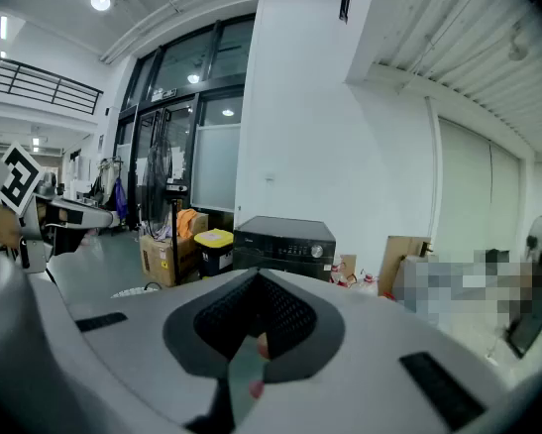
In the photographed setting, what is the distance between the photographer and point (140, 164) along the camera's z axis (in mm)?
2200

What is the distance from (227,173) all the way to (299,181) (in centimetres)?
103.8

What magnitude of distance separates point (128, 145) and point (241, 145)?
114.98 inches

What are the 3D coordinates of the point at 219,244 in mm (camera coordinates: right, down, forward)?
(-497, 272, 1404)

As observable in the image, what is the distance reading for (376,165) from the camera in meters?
1.32

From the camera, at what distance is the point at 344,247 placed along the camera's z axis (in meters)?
1.52

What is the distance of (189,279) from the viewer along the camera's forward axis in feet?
5.00

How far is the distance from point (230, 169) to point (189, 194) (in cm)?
76.1

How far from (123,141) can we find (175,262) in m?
3.63

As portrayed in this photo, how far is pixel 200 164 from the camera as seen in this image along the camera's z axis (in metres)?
2.00

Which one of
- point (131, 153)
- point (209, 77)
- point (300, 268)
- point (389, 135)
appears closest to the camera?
point (300, 268)

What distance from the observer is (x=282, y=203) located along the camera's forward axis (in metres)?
1.55

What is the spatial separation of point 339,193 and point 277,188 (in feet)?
2.05

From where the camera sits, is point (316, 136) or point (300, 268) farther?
point (316, 136)

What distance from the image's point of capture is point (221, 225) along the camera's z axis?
2.22 metres

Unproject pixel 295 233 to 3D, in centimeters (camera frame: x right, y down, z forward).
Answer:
(14.8, 9.8, 89.4)

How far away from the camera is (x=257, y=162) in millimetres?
1510

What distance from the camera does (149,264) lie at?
1329mm

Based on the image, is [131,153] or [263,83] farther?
[131,153]

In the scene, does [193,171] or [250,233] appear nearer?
[250,233]

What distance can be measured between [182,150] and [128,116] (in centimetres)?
213.1

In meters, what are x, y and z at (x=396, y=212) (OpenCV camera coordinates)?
(1.343, -0.014, 1.363)

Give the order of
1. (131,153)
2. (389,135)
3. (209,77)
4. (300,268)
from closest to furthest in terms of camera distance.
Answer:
(300,268), (389,135), (209,77), (131,153)
